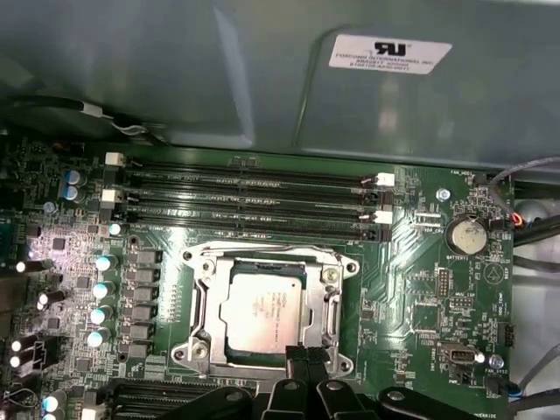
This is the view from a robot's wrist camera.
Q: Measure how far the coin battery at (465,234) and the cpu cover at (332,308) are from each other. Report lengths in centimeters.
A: 8.7 cm
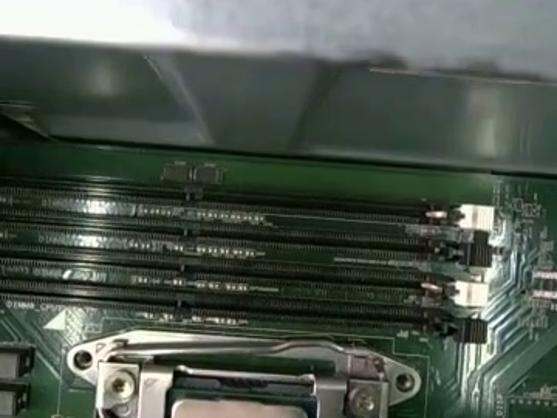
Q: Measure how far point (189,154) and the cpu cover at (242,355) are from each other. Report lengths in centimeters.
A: 6.0 cm
